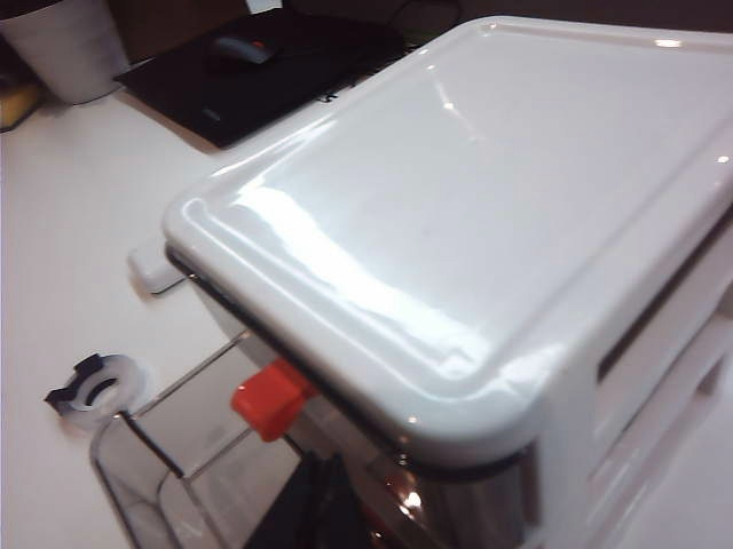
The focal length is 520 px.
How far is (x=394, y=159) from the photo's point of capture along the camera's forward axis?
0.16 meters

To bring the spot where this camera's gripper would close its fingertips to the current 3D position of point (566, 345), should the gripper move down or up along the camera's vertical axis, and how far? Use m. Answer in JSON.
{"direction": "up", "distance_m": 0.024}

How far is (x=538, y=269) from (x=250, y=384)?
79 millimetres

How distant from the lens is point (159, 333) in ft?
1.20

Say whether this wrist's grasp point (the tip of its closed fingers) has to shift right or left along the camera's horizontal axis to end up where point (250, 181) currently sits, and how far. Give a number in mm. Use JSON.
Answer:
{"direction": "left", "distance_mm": 30}

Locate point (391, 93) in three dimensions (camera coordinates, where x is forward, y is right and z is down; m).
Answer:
(0.191, 0.007, -0.066)

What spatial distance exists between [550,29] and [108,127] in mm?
654

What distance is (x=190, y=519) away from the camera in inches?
10.18

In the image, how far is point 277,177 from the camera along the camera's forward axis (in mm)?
163

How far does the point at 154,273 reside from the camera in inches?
15.24

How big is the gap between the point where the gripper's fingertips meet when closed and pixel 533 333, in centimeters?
4.7

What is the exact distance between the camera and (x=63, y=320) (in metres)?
0.40

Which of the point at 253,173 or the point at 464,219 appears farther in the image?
the point at 253,173

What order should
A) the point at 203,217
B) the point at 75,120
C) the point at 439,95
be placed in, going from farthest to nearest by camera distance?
1. the point at 75,120
2. the point at 439,95
3. the point at 203,217

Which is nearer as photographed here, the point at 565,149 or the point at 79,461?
the point at 565,149

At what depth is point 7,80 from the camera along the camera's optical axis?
855 mm

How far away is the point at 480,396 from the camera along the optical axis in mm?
90

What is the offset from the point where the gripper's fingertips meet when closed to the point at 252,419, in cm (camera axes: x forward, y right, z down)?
(3.6, -2.2, 0.0)

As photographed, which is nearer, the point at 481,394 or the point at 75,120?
the point at 481,394

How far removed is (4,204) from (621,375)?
0.67 m

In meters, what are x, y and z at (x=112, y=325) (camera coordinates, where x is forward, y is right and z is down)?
(0.384, -0.191, 0.039)

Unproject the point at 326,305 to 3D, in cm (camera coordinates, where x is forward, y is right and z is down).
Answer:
(11.6, -1.0, 0.7)

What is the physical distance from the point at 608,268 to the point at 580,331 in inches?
0.70

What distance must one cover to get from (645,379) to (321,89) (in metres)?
0.54

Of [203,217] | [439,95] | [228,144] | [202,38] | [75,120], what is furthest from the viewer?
[202,38]

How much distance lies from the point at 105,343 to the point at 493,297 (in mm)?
343

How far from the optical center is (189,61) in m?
0.73
